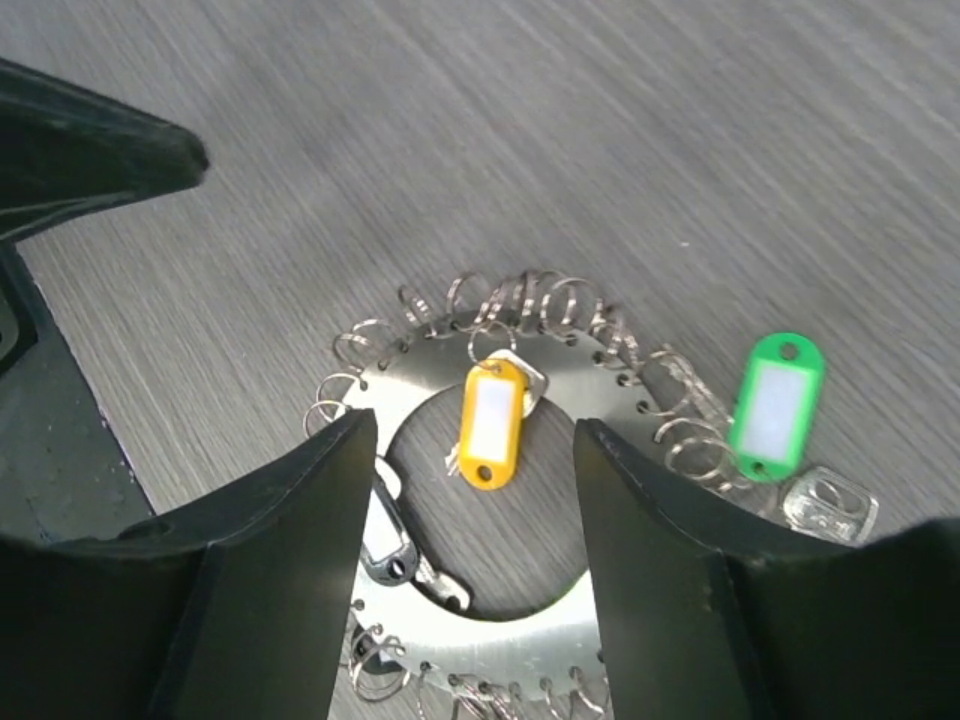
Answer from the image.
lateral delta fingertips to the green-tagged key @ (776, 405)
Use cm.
10 centimetres right
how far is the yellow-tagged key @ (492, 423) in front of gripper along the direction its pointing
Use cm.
Roughly 4 centimetres
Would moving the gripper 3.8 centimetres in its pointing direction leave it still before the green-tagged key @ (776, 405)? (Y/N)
N
